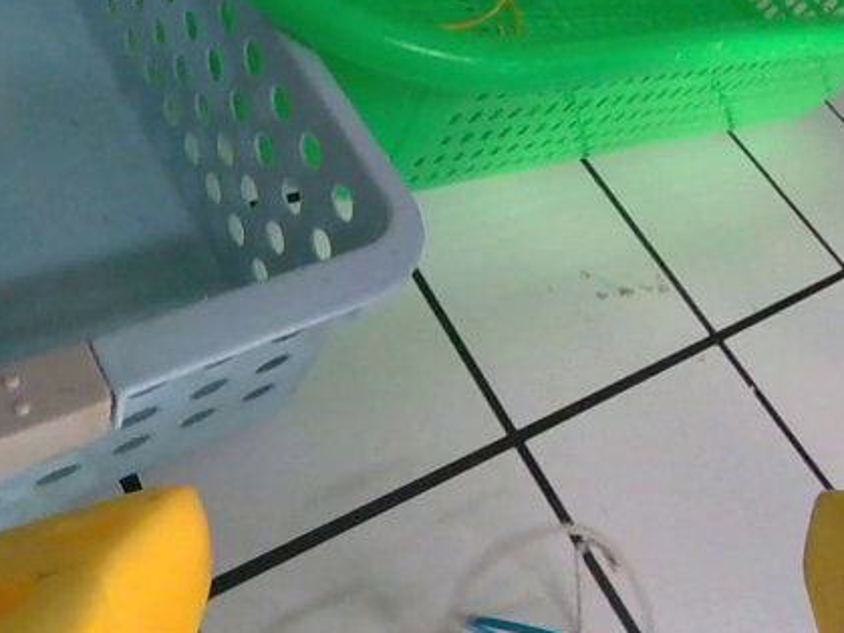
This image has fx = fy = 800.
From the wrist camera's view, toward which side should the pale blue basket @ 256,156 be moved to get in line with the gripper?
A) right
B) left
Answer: A) right
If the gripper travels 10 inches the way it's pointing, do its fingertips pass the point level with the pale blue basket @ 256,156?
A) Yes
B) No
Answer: A) Yes
